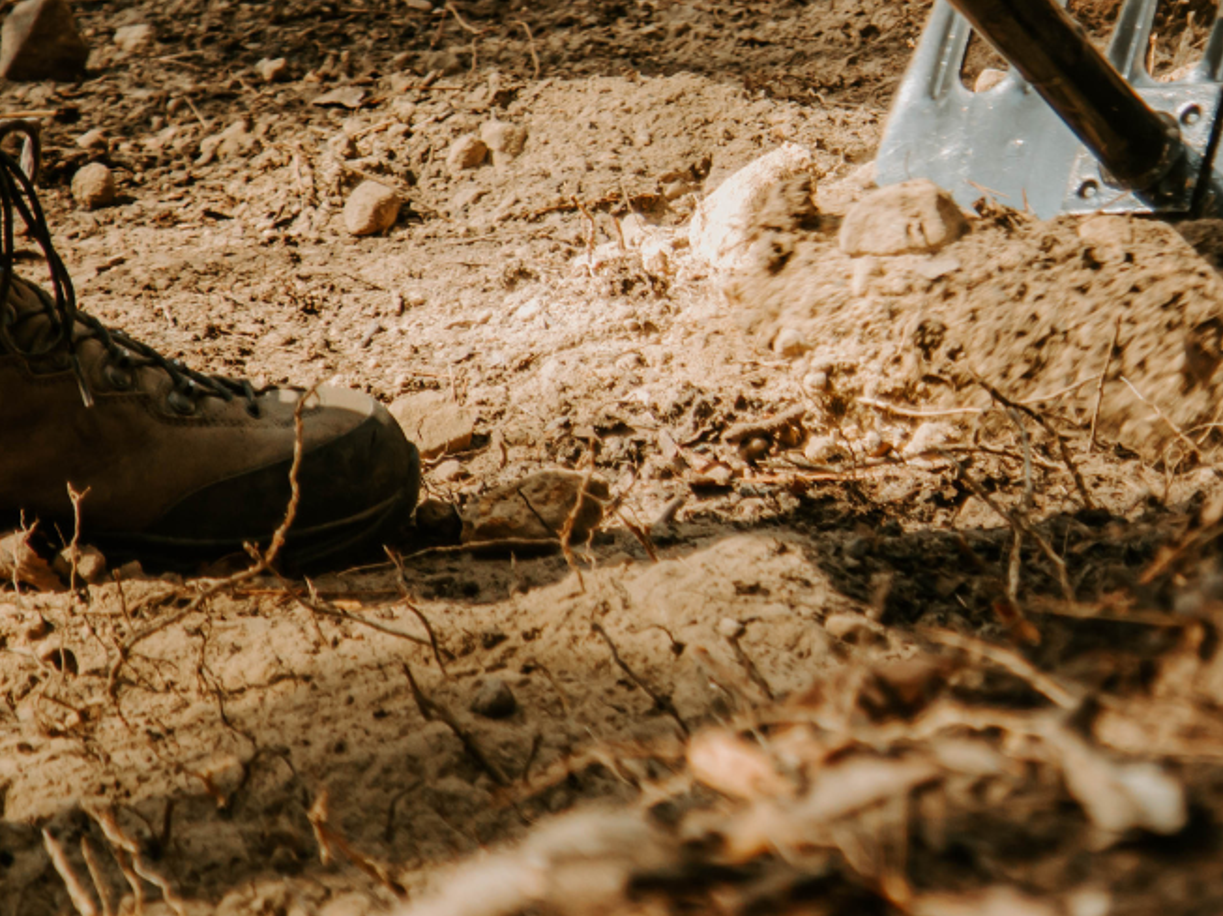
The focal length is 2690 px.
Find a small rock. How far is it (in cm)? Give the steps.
Pixel: (538, 510)
Edges: (465, 525), (604, 497)
Span in the image = √((604 − 465)² + (525 − 497)²) = 142 px
True span ≈ 5.5 cm
Depth = focal length × true span ÷ span in the image = 2690 × 5.5 ÷ 142 = 104.2 cm
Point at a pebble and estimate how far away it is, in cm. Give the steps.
Pixel: (901, 221)
Edges: (838, 231), (961, 212)
Span in the image = √((961 − 838)² + (231 − 212)²) = 124 px
True span ≈ 5.2 cm
Depth = focal length × true span ÷ span in the image = 2690 × 5.2 ÷ 124 = 112.8 cm
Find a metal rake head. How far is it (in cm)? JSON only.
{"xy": [1205, 103], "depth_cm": 116.7}
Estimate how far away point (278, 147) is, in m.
1.299
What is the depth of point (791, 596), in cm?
94.7
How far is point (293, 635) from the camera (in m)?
0.955
